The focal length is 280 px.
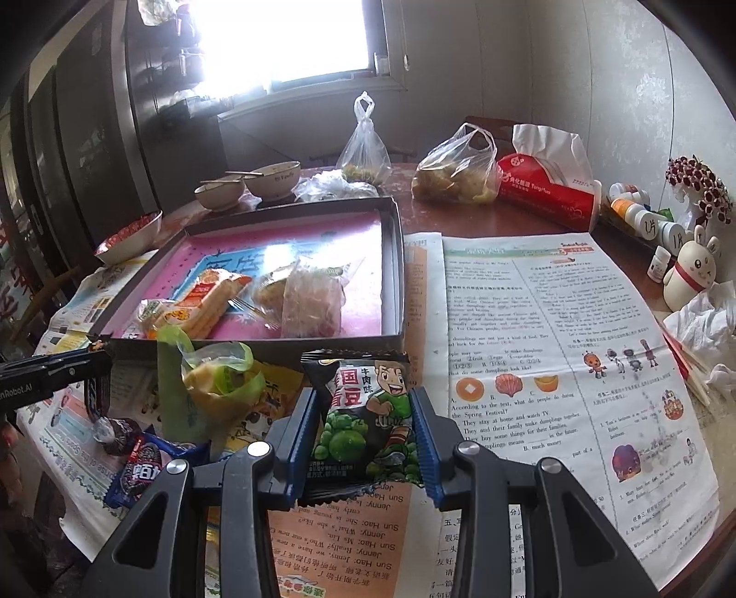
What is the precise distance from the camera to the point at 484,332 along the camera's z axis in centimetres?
19.9

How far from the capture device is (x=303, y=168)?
3.952 feet

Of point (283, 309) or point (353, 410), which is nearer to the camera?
point (353, 410)

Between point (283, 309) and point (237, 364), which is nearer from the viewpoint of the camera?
point (237, 364)

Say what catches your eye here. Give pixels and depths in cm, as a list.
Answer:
- red tissue pack (547,188): 32.3 cm
- green pea snack packet (368,414): 9.9 cm

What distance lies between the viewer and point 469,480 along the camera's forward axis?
0.215 ft

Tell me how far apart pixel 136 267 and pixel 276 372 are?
40.7 centimetres

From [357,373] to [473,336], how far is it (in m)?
0.118

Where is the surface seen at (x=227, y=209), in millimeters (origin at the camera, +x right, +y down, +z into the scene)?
(-280, -227, 493)

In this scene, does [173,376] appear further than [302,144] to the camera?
No

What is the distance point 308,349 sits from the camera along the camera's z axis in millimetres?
158

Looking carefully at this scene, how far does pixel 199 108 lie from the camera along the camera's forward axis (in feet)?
2.273

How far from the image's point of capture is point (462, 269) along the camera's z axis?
259mm

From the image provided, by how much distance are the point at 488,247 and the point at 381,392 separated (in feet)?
0.819

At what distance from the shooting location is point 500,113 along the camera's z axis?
936 mm

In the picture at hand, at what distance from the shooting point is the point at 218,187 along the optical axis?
439 millimetres

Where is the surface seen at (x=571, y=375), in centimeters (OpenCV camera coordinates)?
(14.7, 3.8, 16.0)

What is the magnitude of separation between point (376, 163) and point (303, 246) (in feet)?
0.889
